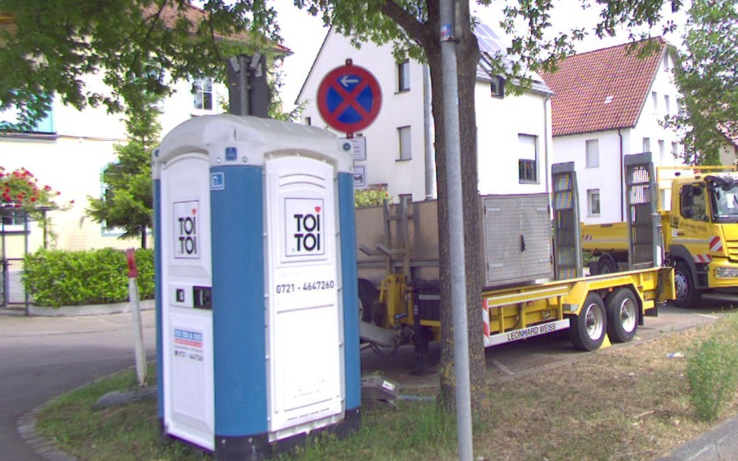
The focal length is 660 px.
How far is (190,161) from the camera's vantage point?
15.2 ft

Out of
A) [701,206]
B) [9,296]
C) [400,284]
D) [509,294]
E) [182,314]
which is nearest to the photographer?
[182,314]

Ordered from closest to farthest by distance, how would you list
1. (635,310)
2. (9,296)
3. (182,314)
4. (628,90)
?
(182,314) < (635,310) < (9,296) < (628,90)

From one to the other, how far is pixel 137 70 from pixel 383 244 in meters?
3.79

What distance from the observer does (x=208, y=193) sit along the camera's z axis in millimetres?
4420

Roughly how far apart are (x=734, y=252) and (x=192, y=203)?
11.3m

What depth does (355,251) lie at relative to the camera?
4.93m

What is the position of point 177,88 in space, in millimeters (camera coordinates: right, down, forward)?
(-2254, -1616, 7934)

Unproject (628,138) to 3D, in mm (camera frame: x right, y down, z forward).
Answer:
(15010, -5112, 37301)

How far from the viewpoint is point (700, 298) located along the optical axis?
13310mm

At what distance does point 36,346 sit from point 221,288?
309 inches

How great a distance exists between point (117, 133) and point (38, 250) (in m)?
4.58

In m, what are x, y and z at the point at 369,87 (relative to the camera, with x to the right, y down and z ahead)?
(0.02, -1.21, 5.81)

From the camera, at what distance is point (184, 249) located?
4.65 m

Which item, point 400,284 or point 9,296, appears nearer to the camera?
point 400,284

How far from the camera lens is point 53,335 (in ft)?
40.8

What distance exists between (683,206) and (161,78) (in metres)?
10.7

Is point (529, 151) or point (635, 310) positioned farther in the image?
point (529, 151)

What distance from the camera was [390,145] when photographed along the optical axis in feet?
92.8

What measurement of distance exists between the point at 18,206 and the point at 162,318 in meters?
11.2

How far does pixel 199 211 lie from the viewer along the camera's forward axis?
452 centimetres

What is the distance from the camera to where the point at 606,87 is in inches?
1588

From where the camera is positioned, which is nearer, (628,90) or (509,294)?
(509,294)
